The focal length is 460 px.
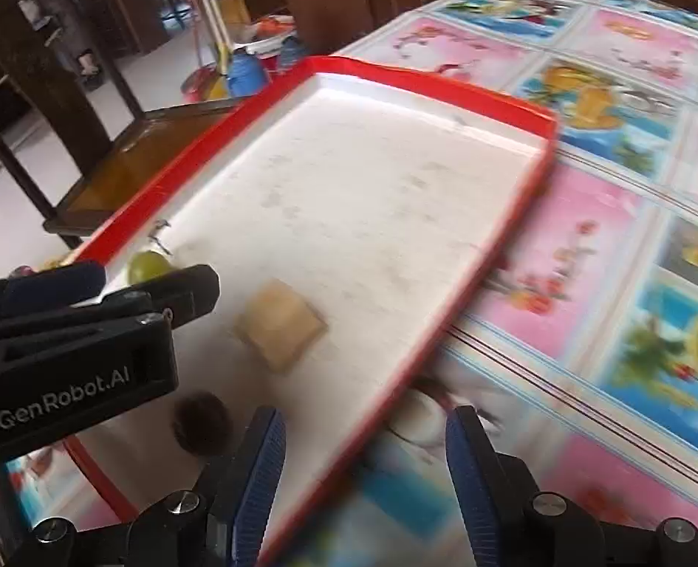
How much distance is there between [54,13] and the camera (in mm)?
2447

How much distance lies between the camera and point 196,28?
1.946 m

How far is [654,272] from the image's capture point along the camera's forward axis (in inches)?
7.52

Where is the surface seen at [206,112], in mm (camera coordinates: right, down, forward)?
(-321, -386, 939)

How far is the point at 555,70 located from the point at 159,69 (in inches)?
117.51

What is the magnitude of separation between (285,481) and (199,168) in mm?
209

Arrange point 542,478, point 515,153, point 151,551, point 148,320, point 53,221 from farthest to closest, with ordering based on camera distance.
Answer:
point 53,221 → point 515,153 → point 542,478 → point 148,320 → point 151,551

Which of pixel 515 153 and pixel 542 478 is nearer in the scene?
pixel 542 478

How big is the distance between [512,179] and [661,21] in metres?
0.341

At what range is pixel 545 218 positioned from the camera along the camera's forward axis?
0.226 m

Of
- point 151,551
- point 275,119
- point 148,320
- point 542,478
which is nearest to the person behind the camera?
point 151,551

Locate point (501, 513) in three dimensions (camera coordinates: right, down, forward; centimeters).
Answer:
(2.8, 4.2, 7.3)

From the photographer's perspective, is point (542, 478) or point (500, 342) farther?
point (500, 342)

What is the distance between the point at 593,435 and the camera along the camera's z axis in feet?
0.506

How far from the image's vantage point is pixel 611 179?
0.766 feet

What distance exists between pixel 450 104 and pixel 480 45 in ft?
0.456

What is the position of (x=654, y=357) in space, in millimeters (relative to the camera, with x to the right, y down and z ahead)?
(134, 32, 166)

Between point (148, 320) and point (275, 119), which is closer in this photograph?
point (148, 320)

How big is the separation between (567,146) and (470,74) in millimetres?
118

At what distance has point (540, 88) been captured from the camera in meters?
0.304

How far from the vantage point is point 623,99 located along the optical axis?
11.07 inches

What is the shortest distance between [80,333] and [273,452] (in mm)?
54

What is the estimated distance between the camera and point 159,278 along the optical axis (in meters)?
0.134
